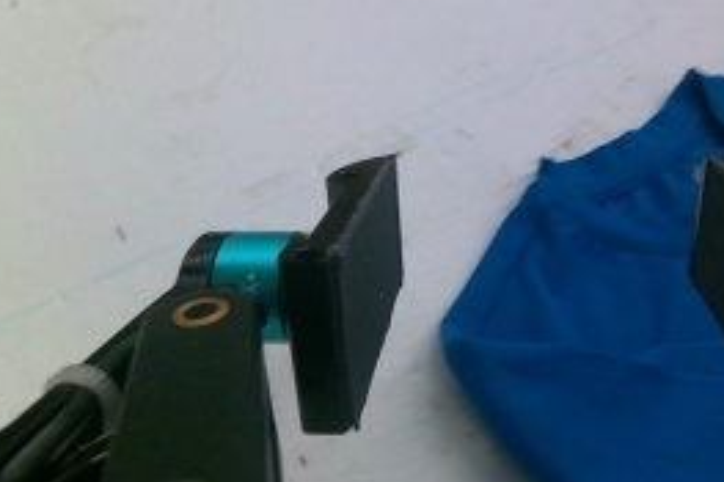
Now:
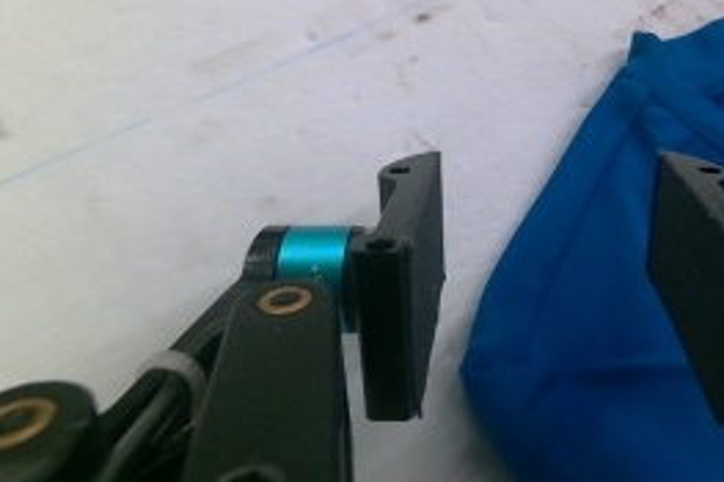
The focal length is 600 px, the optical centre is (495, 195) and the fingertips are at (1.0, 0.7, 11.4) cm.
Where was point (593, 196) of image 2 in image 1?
[511, 272]
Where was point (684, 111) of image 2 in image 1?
[575, 213]
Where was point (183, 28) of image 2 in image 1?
[235, 166]
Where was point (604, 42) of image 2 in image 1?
[525, 167]
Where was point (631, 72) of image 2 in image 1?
[538, 187]
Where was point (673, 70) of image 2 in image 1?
[567, 184]
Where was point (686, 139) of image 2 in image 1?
[576, 234]
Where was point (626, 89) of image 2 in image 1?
[534, 198]
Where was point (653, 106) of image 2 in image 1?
[553, 210]
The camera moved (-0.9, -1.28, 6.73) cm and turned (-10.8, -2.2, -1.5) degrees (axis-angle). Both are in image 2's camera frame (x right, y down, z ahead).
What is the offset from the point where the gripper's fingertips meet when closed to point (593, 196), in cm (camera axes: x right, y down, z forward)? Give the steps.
Match in image 1: (511, 272)
Lens distortion: small
Without the rotation = (511, 272) rotated by (10.8, 2.2, 1.5) degrees = (533, 159)
Shift in x = 533 − 593 = -60 px
Pixels from centre = 533 − 495 = 38 px
Depth = (focal length × move right − pixels from centre × move ahead) ÷ shift = (600 × (-0.9) − 38 × 6.73) ÷ (-60) = (-540 − 255.74) ÷ (-60) = -795.74 ÷ (-60) = 13.3 cm
Right of the camera = (x − centre x) × depth ÷ focal length = (593 − 495) × 13.3 ÷ 600 = 2.2 cm
Down from the camera = (y − centre y) × depth ÷ focal length = (196 − 195) × 13.3 ÷ 600 = 0.0 cm
Offset = (right, down, depth) − fingertips = (2.2, 0.0, 13.3) − (1.0, 0.7, 11.4) = (1.2, -0.7, 1.9) cm
Would the fingertips close on that exact spot? no
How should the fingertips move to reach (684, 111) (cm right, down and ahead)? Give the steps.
Match in image 1: (575, 213)
Lens distortion: small
Without the rotation = (575, 213) rotated by (10.8, 2.2, 1.5) degrees = (601, 101)
Shift in x = 601 − 684 = -83 px
Pixels from centre = 601 − 495 = 106 px
Depth = (focal length × move right − pixels from centre × move ahead) ÷ shift = (600 × (-0.9) − 106 × 6.73) ÷ (-83) = (-540 − 713.38) ÷ (-83) = -1253.38 ÷ (-83) = 15.1 cm
Right of the camera = (x − centre x) × depth ÷ focal length = (684 − 495) × 15.1 ÷ 600 = 4.8 cm
Down from the camera = (y − centre y) × depth ÷ focal length = (111 − 195) × 15.1 ÷ 600 = -2.1 cm
Offset = (right, down, depth) − fingertips = (4.8, -2.1, 15.1) − (1.0, 0.7, 11.4) = (3.8, -2.8, 3.7) cm
Would the fingertips close on that exact spot? no
